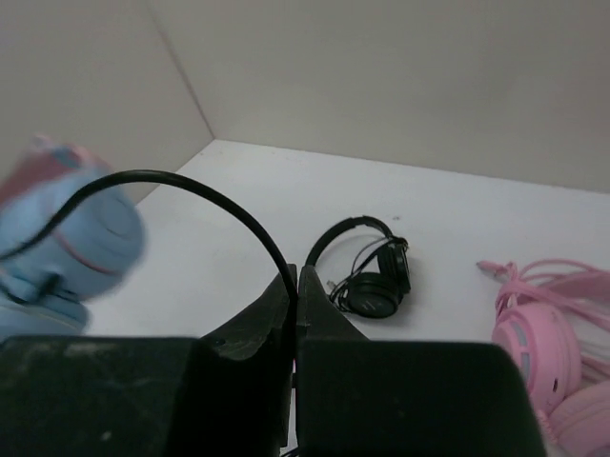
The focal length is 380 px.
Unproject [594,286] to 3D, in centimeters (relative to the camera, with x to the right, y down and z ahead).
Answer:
(31.5, 6.8, 41.5)

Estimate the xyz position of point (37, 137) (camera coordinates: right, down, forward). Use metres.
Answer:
(-0.498, -0.159, 0.668)

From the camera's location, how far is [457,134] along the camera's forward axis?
62.0cm

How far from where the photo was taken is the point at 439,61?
1.800 ft

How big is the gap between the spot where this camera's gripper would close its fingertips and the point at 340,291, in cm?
35.3

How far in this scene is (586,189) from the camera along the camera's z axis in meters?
0.57

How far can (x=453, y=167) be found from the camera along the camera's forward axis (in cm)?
67.0

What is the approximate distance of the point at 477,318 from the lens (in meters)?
0.47

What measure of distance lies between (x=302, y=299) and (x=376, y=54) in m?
0.58

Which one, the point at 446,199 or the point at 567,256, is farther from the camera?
the point at 446,199

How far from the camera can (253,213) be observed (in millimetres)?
725

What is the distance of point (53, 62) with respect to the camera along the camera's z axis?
66.5 cm

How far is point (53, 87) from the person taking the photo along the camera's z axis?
26.49 inches

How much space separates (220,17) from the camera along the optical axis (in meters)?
0.70

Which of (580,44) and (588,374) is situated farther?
(580,44)

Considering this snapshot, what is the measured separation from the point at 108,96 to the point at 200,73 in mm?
202

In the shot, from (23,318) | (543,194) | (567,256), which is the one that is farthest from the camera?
(543,194)

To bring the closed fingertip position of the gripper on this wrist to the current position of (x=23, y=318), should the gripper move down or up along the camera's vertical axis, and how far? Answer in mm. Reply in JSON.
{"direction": "down", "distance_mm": 30}

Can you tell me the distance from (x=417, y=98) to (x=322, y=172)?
24.2 cm

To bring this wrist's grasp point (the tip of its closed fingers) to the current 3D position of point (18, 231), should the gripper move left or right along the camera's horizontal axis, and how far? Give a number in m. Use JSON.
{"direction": "left", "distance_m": 0.159}

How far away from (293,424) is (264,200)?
69.7cm

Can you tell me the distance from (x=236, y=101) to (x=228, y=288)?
45.6 centimetres

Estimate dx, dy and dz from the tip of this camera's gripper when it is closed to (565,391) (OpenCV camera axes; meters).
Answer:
(0.217, 0.120, 0.160)

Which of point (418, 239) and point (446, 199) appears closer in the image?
point (418, 239)

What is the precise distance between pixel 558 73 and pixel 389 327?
0.40 m

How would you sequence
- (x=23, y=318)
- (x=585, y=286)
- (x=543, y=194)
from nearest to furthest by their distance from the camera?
(x=23, y=318), (x=585, y=286), (x=543, y=194)

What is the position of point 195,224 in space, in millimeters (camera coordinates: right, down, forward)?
(-233, -3, 743)
